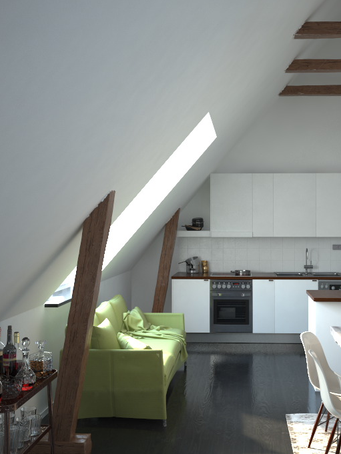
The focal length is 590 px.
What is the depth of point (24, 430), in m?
3.324
